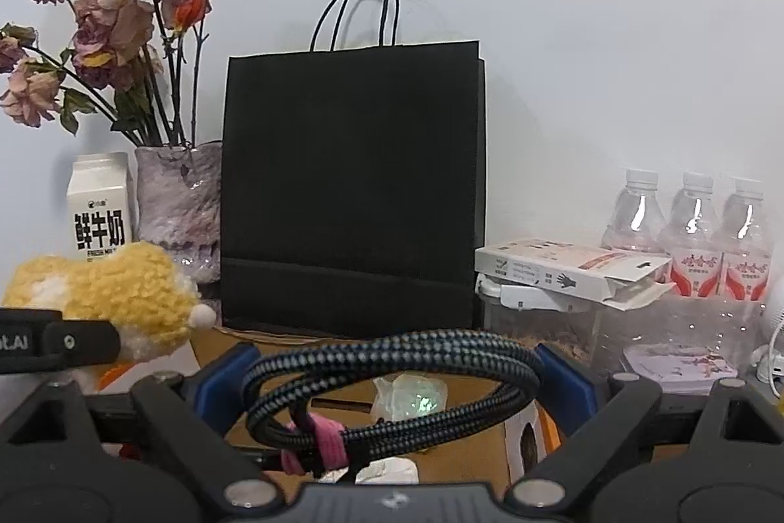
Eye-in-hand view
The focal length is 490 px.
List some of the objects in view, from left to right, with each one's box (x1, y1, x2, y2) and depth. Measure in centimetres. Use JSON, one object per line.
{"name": "yellow plush toy", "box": [2, 243, 217, 361], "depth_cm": 20.1}
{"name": "white milk carton", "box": [67, 152, 134, 261], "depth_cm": 46.5}
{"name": "marbled vase", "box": [135, 141, 222, 284], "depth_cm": 47.1}
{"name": "black paper bag", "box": [220, 42, 485, 338], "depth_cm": 43.1}
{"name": "white cardboard box", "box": [475, 239, 671, 310], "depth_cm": 34.8}
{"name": "clear plastic container", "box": [477, 276, 600, 364], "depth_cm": 40.9}
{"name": "clear plastic container", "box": [590, 290, 761, 376], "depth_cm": 41.6}
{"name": "clear plastic bottle", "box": [601, 169, 665, 253], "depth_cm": 44.9}
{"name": "clear plastic bottle", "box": [660, 172, 721, 298], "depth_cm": 43.7}
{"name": "clear plastic bottle", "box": [717, 179, 773, 302], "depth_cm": 41.0}

